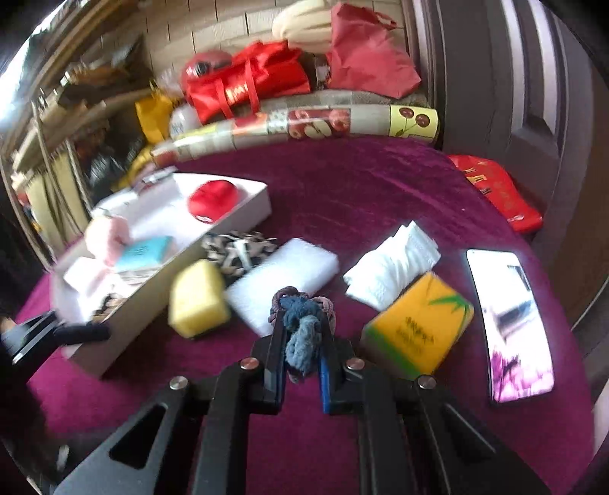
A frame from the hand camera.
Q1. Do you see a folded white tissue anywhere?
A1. yes

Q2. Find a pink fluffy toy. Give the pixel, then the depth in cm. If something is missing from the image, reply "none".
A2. (109, 234), 20.9 cm

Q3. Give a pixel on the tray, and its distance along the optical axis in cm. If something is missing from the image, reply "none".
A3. (244, 213), 26.8 cm

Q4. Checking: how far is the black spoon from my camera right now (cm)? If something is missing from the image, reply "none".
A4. none

